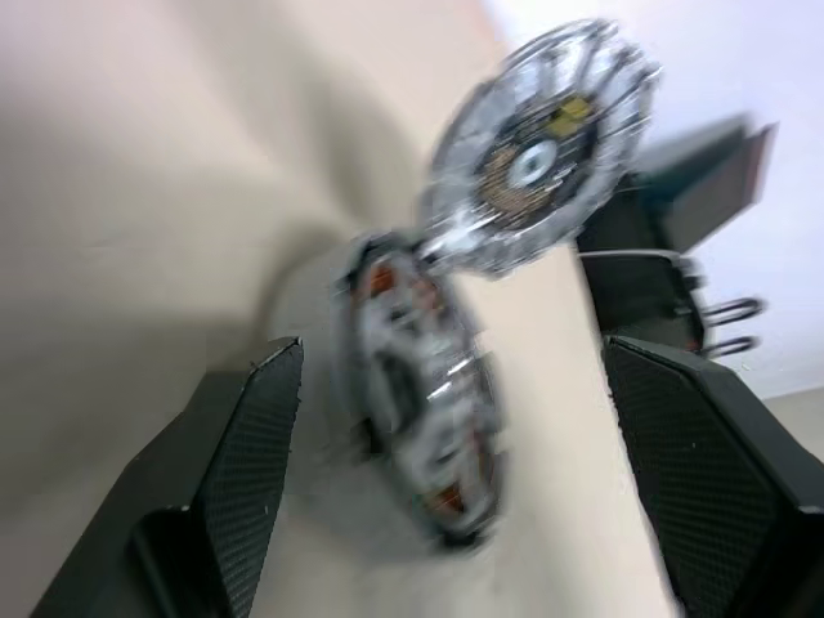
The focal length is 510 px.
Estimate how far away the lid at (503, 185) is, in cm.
15.6
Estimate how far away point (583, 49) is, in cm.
14.4
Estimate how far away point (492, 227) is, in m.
0.182
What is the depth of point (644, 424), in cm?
8.9
